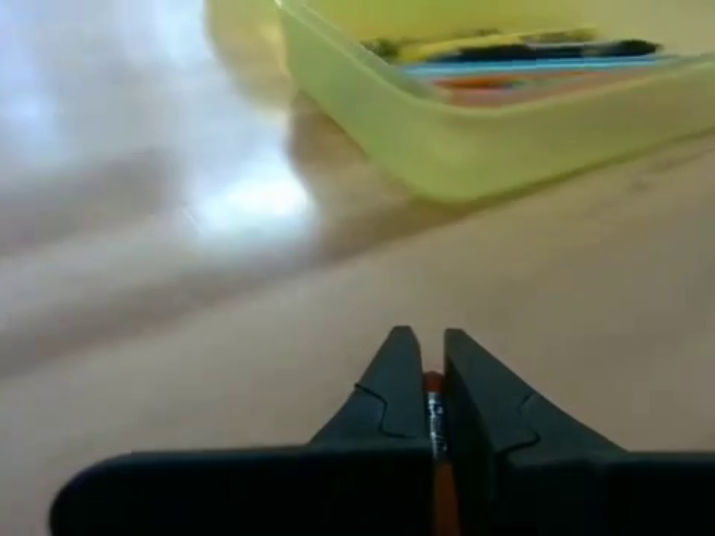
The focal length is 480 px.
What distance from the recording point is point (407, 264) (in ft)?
0.467

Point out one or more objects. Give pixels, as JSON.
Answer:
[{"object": "thin orange pencil", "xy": [434, 401]}]

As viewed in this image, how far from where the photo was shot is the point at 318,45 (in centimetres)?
18.4

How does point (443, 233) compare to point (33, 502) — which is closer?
point (33, 502)

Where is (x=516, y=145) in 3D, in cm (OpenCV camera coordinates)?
(5.3, -4.1, 15.7)

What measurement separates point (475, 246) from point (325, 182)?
5.9 centimetres

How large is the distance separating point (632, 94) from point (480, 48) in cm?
10.6

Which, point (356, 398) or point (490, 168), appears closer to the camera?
point (356, 398)

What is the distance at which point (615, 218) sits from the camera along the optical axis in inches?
6.28

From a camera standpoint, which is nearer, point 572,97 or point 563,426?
point 563,426

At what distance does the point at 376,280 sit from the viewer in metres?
0.138

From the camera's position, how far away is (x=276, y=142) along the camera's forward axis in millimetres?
192

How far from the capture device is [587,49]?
0.822 ft

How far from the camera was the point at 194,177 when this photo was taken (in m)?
0.172

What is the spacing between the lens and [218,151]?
0.609 ft

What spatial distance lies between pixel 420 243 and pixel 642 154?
0.377ft

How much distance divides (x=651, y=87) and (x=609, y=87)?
0.90 inches

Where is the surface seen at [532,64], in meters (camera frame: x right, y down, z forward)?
(0.088, -0.102, 0.236)
